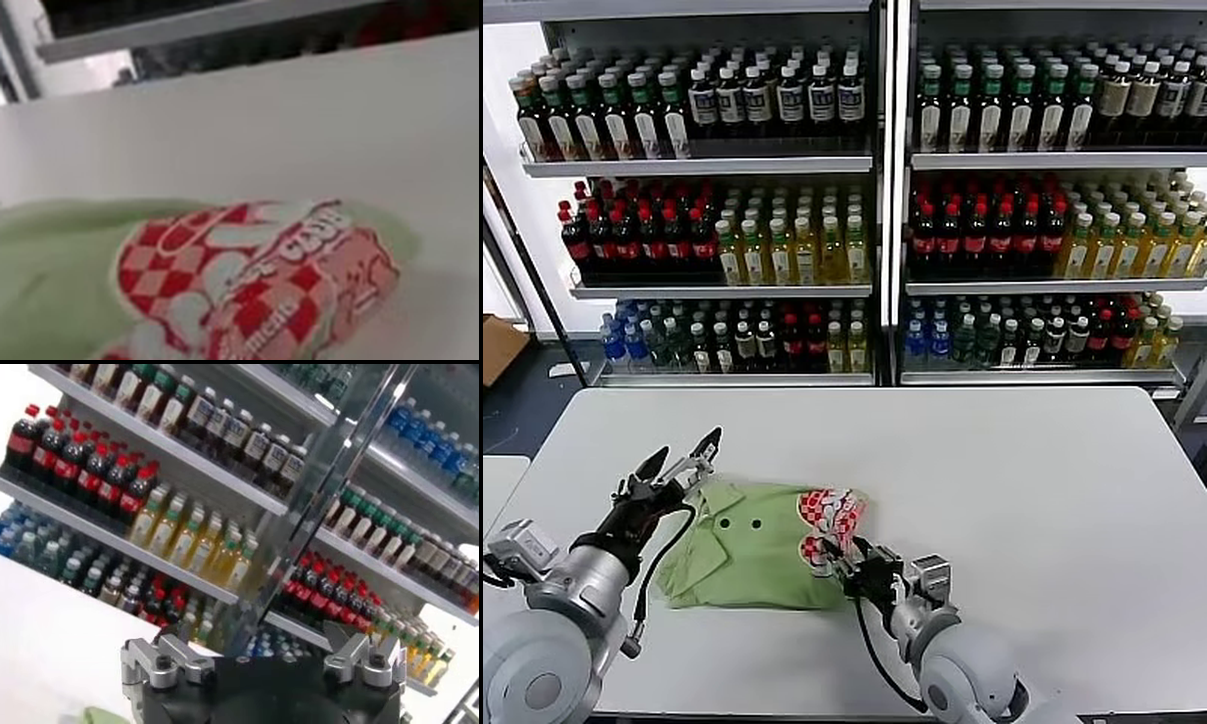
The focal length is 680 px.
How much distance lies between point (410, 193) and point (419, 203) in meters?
0.011

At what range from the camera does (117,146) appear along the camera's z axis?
0.501 m

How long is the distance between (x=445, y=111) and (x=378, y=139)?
4.2 centimetres

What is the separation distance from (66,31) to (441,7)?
25.87 inches

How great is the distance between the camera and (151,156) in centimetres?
46.2

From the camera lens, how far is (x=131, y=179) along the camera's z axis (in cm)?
44.2

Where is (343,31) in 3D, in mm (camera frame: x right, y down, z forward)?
(186, -263, 1258)

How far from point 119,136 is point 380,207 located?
0.254 metres

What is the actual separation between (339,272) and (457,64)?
0.254 m

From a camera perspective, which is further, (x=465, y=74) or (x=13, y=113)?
(x=13, y=113)

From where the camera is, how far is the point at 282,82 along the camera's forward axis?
1.660 feet

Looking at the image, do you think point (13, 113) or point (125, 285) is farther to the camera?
point (13, 113)

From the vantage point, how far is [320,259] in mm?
235

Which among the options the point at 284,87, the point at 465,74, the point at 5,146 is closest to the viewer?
the point at 465,74

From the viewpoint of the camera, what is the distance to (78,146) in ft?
1.724

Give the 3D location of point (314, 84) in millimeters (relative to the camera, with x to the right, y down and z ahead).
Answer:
(52, -65, 483)

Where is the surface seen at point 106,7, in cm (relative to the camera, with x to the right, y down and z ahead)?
(-23.3, -29.9, 121.6)

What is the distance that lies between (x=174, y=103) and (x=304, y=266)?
13.04 inches

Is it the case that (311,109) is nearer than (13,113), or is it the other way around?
(311,109)

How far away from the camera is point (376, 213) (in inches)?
11.94

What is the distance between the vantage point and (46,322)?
0.924ft

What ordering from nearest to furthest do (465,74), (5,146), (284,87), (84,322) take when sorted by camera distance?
(84,322)
(465,74)
(284,87)
(5,146)

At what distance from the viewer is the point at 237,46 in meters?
1.376
